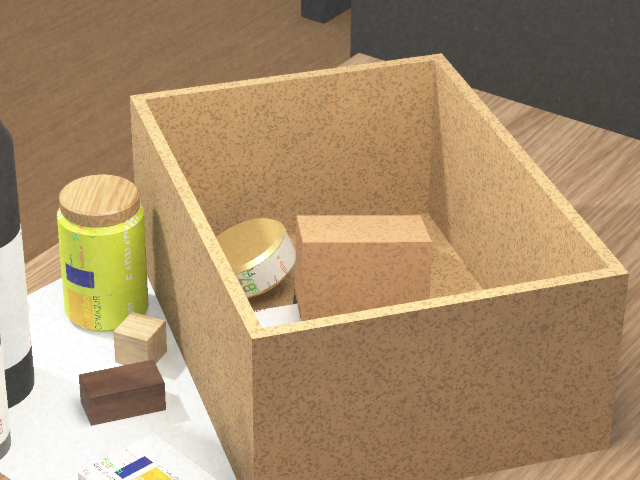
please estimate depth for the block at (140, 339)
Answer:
Maybe 1.55 metres.
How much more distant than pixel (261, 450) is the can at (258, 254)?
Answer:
That's about 0.25 metres.
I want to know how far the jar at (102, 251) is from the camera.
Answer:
Depth: 1.57 metres.
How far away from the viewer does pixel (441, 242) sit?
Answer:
1.75 metres.
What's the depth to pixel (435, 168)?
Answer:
I'd estimate 1.75 metres.
